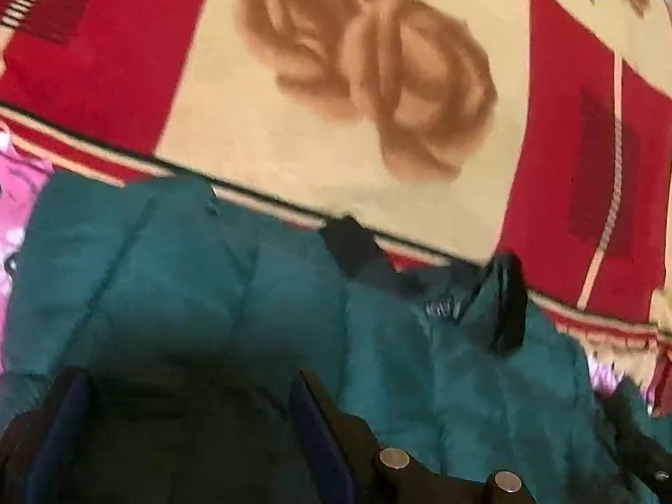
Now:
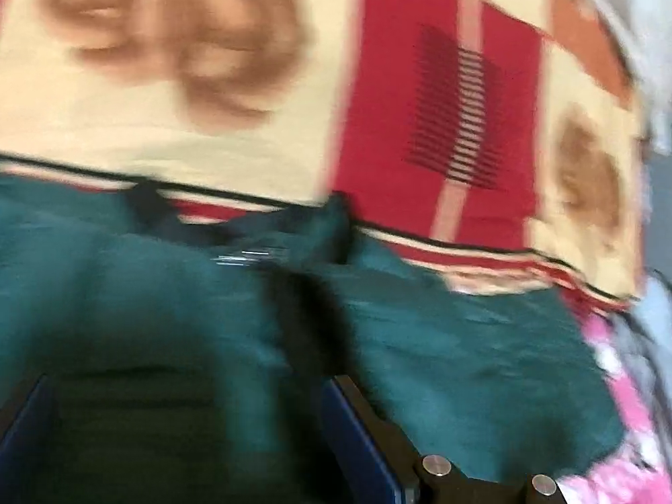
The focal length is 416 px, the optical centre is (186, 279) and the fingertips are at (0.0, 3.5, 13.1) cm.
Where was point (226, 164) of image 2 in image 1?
[418, 214]
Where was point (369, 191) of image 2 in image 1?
[530, 254]
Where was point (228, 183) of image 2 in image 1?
[417, 234]
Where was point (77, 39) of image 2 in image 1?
[280, 66]
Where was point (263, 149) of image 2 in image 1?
[452, 204]
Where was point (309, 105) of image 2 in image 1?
[492, 166]
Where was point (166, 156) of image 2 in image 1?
[366, 199]
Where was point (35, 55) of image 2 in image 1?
[236, 75]
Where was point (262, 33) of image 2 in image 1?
[454, 86]
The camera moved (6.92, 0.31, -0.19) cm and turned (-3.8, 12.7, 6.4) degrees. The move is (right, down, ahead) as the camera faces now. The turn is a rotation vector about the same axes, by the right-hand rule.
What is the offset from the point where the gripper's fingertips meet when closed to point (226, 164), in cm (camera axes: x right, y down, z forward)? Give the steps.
Match in image 1: (418, 214)
Lens distortion: too large to triangulate
Depth by eye: about 29.2 cm
Right of the camera: about 2.8 cm
Down from the camera: about -8.3 cm
From the fingertips = (right, down, depth) - fingertips = (2.8, -8.3, 29.2) - (0.0, 3.5, 13.1) = (2.8, -11.8, 16.1) cm
Between the fingers? no
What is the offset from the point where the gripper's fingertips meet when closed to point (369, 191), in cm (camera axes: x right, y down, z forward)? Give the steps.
Match in image 1: (530, 254)
Lens distortion: too large to triangulate
Depth by eye: about 31.2 cm
Right of the camera: about 15.0 cm
Down from the camera: about -7.2 cm
From the fingertips = (right, down, depth) - fingertips = (15.0, -7.2, 31.2) - (0.0, 3.5, 13.1) = (15.0, -10.7, 18.1) cm
Between the fingers? no
